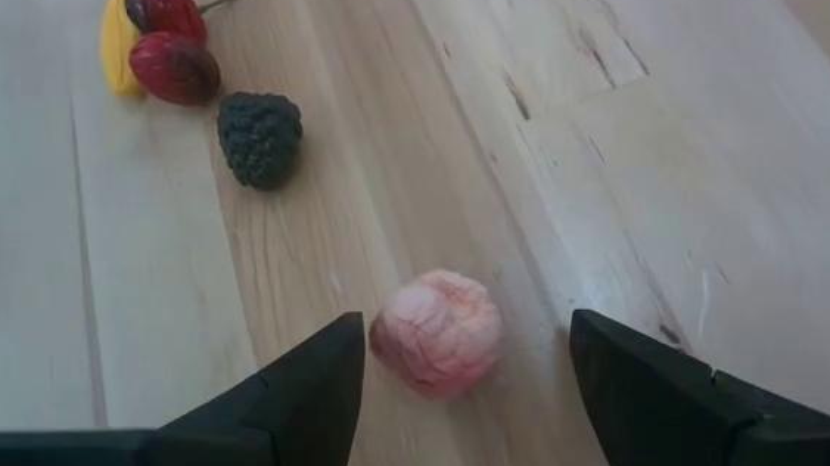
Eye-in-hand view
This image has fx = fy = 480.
the dark berry at (x=258, y=137) real width: 2 centimetres
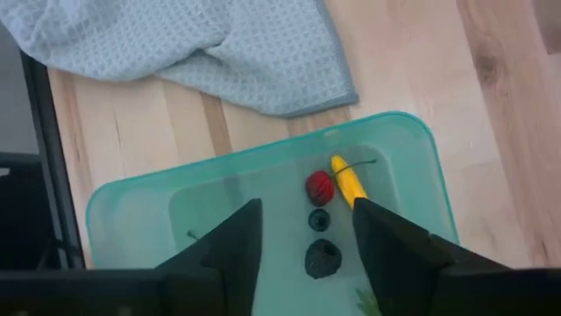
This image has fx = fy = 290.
the red strawberry at (x=320, y=186) real width: 2 centimetres
